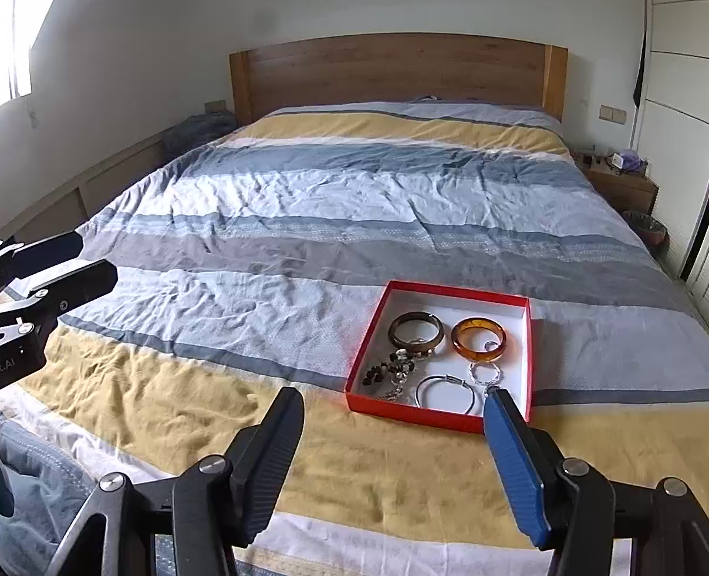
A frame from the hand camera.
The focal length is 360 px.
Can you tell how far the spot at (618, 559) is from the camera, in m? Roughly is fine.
0.20 meters

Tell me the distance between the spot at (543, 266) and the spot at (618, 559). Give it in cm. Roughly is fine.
51 centimeters

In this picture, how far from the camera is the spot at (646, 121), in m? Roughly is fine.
1.32 meters

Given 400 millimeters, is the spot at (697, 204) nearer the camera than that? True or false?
false

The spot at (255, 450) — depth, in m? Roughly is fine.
0.08 meters

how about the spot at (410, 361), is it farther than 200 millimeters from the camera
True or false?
true

